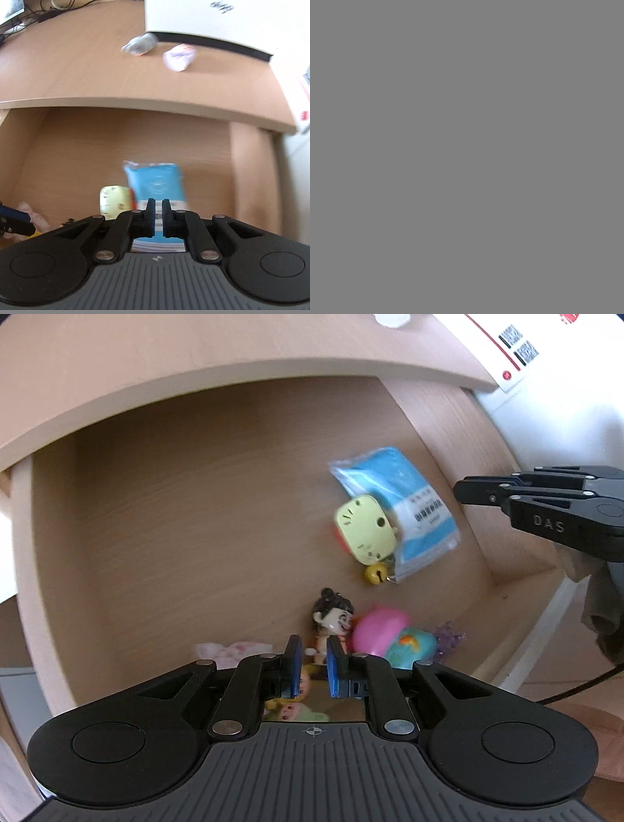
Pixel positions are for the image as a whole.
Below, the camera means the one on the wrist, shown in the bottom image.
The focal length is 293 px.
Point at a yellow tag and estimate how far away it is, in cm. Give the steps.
Position in the image: (364, 529)
Edges: (347, 501), (385, 558)
Size in the image = √((385 − 347)² + (558 − 501)²) = 69 px
Physical size ≈ 5.7 cm
Distance = focal length × physical size ÷ size in the image = 293 × 5.7 ÷ 69 = 24.2 cm
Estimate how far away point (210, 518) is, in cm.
21.8
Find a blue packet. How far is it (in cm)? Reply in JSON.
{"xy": [394, 501], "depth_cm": 23.9}
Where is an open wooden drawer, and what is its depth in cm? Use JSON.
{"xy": [155, 518], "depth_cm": 20.2}
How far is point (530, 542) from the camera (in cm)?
25.3
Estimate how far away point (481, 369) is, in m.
0.233
